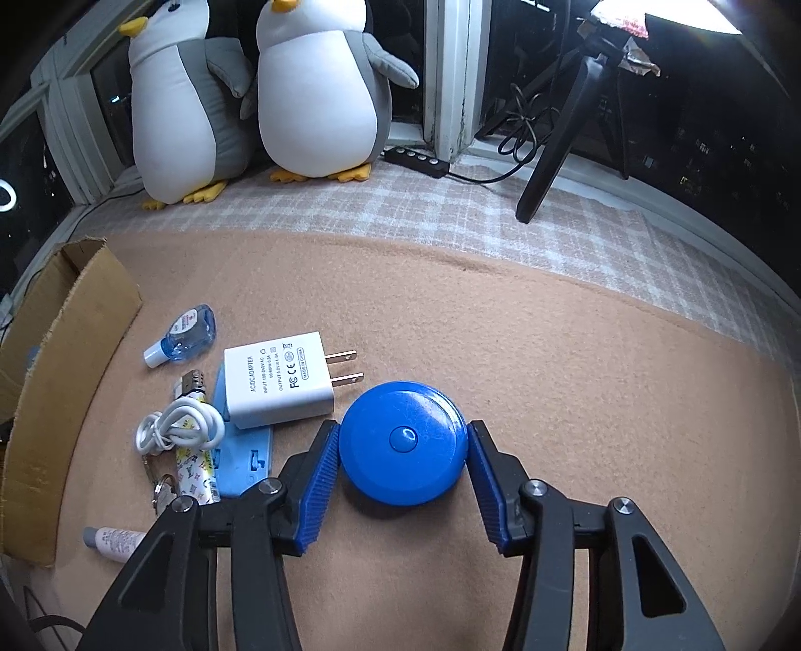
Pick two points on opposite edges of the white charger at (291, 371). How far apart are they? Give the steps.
Real span: about 3.7 cm
Edge pixels: (285, 337), (300, 418)
Span in the image = sqrt((300 - 285)^2 + (418 - 337)^2) = 82 px
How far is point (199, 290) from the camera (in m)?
0.19
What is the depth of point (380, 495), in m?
0.10
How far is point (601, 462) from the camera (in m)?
0.12
